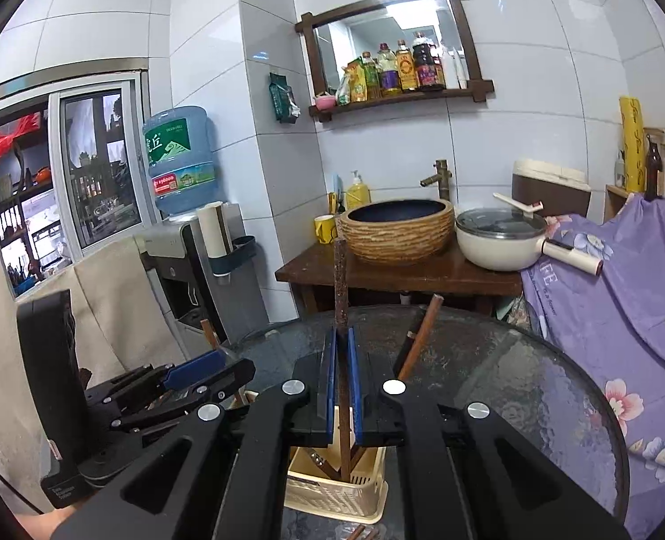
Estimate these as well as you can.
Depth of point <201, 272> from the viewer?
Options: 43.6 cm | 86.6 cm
86.6 cm
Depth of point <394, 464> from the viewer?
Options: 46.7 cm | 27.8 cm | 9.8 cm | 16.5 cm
27.8 cm
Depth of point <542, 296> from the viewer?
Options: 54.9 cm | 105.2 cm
54.9 cm
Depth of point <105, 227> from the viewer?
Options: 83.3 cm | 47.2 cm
83.3 cm
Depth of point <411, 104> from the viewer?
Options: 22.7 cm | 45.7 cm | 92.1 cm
92.1 cm
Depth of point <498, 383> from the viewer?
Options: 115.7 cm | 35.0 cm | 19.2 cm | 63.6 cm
35.0 cm
